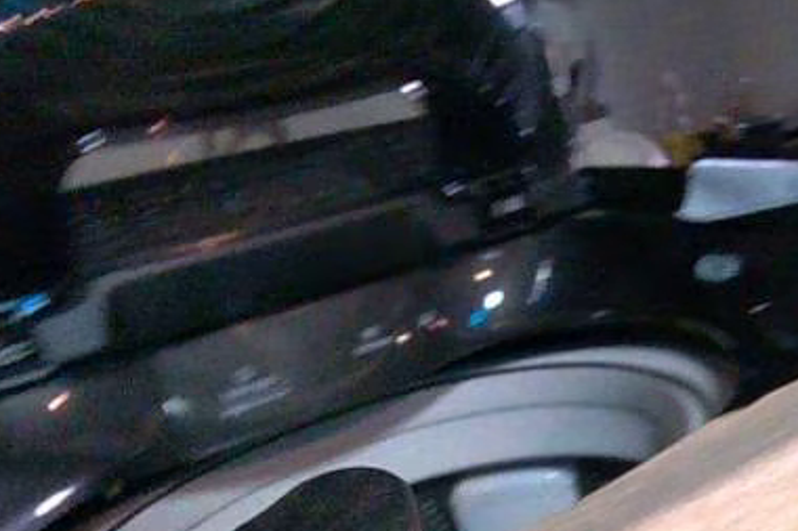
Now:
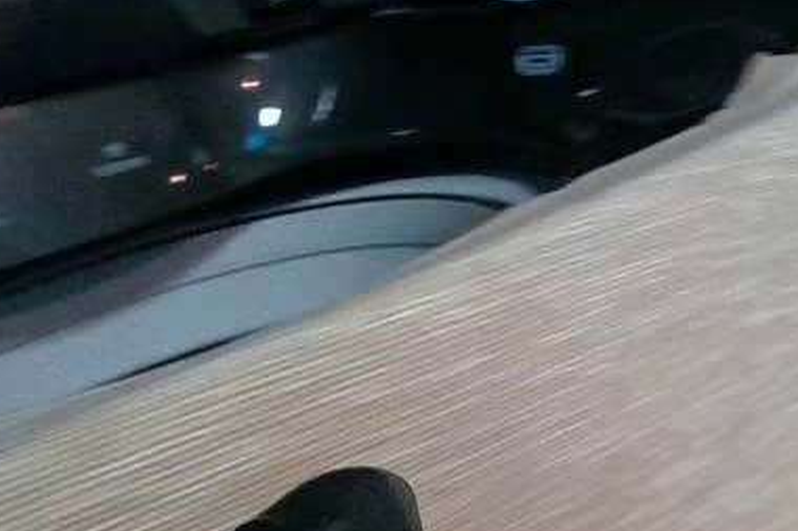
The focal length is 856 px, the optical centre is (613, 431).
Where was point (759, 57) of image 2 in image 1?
out of view
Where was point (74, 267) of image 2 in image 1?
[329, 423]
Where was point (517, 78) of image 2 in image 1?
[698, 282]
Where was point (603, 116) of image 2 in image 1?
[773, 320]
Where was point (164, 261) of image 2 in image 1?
[394, 414]
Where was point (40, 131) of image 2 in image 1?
[320, 321]
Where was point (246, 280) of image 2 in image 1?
[456, 429]
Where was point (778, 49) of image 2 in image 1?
out of view
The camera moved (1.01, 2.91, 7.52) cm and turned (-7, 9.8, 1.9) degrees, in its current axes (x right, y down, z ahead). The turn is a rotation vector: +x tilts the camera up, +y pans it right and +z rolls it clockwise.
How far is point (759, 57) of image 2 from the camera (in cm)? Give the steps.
In image 1: out of view, so can't triangulate
Depth by eye ≈ 34.7 cm
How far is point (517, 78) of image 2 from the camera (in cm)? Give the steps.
In image 1: (698, 282)
Lens distortion: small
Corrected for the turn = (698, 282) rotated by (7, -9.8, -1.9) degrees = (544, 171)
Shift in y = 171 - 78 = 93 px
Pixels from centre = 171 - 431 = -260 px
Depth = (focal length · move down - pixels from centre · move ahead) / shift = (856 · 2.91 - (-260) · 7.52) / 93 = (2490.96 - (-1955.2)) / 93 = 4446.16 / 93 = 47.8 cm
